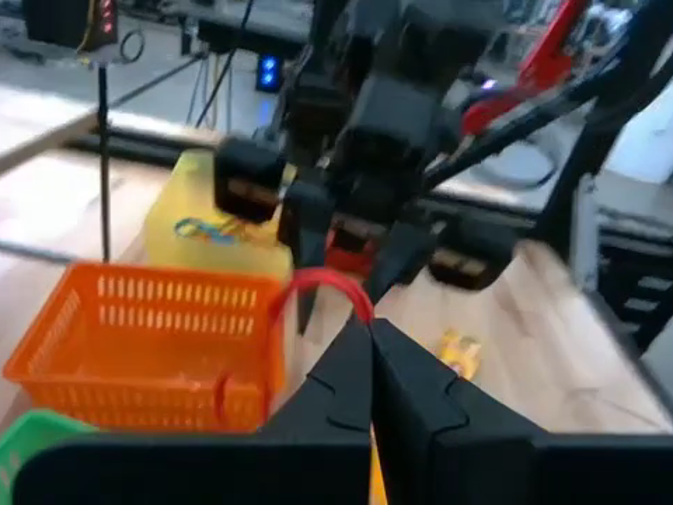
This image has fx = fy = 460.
point (637, 155) z-depth ... 139 in.
point (539, 312) depth value ... 19 in.
distance camera to point (642, 260) ... 25 in.
camera depth of point (384, 392) ... 3 in.
point (641, 126) camera depth ... 134 in.
point (551, 199) z distance from camera ... 24 in.
point (13, 401) distance from viewpoint ... 11 in.
